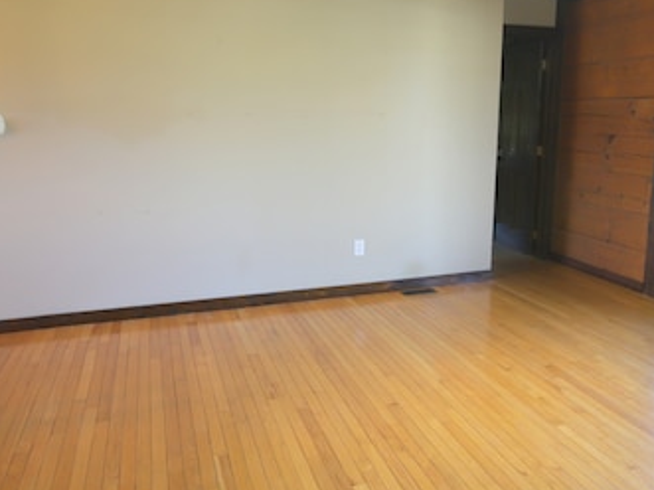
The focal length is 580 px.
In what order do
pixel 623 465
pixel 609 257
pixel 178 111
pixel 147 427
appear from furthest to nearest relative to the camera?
pixel 609 257, pixel 178 111, pixel 147 427, pixel 623 465

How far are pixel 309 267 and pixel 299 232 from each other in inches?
11.4

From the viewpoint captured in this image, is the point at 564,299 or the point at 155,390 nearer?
the point at 155,390

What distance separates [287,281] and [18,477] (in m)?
2.30

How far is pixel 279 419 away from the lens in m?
2.75

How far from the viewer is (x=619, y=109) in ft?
14.8

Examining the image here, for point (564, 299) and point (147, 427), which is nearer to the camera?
point (147, 427)

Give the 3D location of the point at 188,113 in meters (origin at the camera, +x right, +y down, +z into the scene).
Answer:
(-0.90, -0.89, 4.04)

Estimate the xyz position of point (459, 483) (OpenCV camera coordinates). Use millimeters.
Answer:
(520, 917, 2203)

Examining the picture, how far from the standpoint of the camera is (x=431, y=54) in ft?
14.5

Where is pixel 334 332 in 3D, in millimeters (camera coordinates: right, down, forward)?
(74, 572, 3828)

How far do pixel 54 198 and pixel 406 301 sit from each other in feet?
8.15

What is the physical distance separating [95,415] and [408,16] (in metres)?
3.36

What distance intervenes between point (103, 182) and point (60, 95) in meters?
0.58

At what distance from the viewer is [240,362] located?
3416mm

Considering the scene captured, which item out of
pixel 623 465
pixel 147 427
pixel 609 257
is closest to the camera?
pixel 623 465

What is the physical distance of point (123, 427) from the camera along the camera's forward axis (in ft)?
9.03

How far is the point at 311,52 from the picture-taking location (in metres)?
4.17

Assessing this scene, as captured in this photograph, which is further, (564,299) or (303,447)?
(564,299)

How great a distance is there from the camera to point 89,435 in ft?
8.88

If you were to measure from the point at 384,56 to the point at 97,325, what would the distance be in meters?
2.76

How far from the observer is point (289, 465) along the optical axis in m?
2.39

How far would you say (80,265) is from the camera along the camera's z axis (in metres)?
4.06
